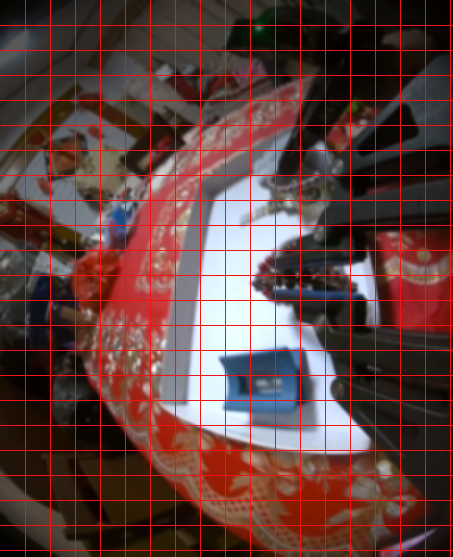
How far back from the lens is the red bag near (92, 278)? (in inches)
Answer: 22.4
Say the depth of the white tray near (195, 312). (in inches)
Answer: 10.6
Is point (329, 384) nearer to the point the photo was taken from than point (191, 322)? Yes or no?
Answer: Yes
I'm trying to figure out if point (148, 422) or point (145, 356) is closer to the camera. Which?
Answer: point (148, 422)
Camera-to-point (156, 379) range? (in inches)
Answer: 11.1
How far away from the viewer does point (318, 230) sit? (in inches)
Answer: 3.1
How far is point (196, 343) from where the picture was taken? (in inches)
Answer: 9.8
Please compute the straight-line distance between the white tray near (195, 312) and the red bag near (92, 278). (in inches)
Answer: 19.1
